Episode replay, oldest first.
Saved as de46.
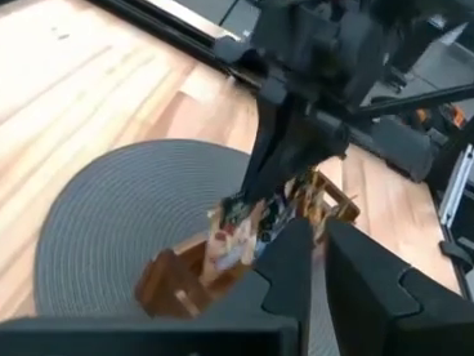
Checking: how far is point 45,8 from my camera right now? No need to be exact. 612 mm
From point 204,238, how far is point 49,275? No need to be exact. 120 mm
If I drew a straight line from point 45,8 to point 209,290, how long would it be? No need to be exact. 503 mm
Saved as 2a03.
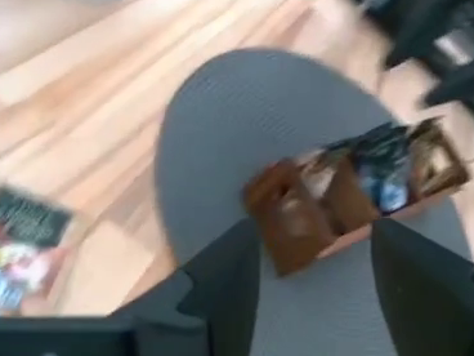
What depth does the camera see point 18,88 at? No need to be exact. 300 mm
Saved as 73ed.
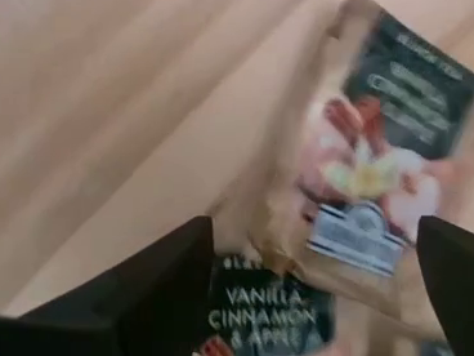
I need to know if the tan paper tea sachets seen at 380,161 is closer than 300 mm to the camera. yes
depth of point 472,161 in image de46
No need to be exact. 695 mm
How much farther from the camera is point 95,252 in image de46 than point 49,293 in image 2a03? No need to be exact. 119 mm
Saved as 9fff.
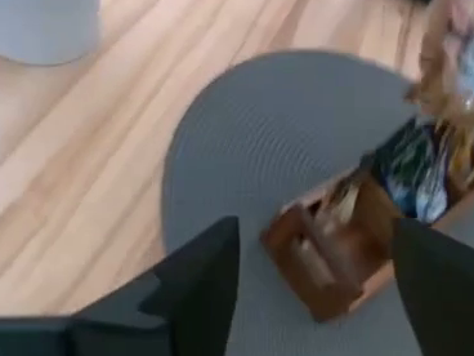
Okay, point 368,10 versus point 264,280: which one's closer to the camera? point 264,280
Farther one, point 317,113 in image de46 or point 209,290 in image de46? point 209,290 in image de46
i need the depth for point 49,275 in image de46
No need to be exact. 336 mm
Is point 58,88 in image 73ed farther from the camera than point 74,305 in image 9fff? no
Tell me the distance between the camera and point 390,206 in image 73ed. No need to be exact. 115 mm
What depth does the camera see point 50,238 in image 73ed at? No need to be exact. 107 mm
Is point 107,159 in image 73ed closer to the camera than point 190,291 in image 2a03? no
